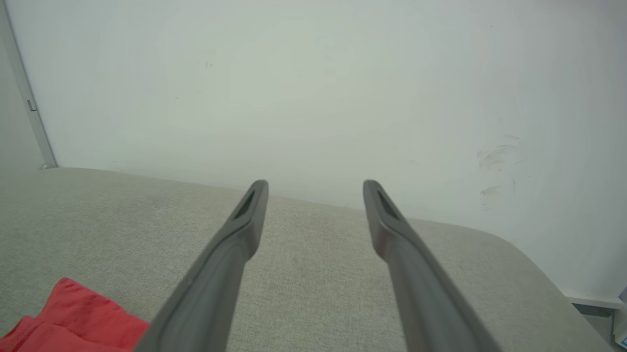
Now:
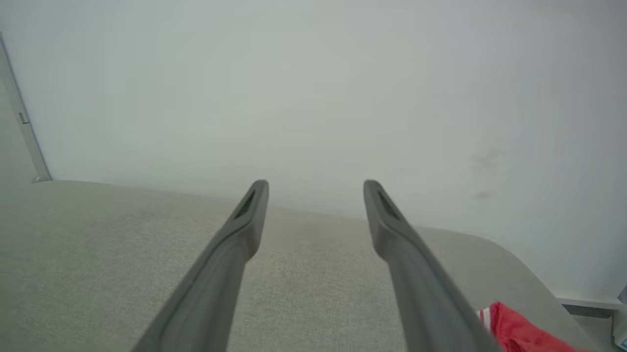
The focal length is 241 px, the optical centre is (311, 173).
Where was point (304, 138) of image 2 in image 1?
[312, 131]
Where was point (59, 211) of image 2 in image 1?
[69, 197]
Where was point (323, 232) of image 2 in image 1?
[331, 223]
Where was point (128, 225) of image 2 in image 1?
[139, 211]
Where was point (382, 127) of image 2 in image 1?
[390, 122]
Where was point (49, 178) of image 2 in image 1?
[55, 165]
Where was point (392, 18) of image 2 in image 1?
[404, 12]
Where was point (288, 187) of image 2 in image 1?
[295, 179]
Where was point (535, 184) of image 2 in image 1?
[540, 182]
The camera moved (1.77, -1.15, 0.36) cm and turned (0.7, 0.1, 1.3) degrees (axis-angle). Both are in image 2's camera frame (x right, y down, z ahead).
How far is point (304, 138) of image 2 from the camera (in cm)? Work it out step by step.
In image 1: (312, 131)
Lens distortion: small
Without the rotation = (312, 131) rotated by (-0.7, -0.1, -1.3) degrees = (311, 134)
Shift in x = 311 - 304 = 7 px, too small to triangulate
Estimated depth ~ 61.8 cm
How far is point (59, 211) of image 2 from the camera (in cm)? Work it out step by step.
In image 1: (69, 197)
Lens distortion: too large to triangulate
Estimated depth ~ 42.5 cm
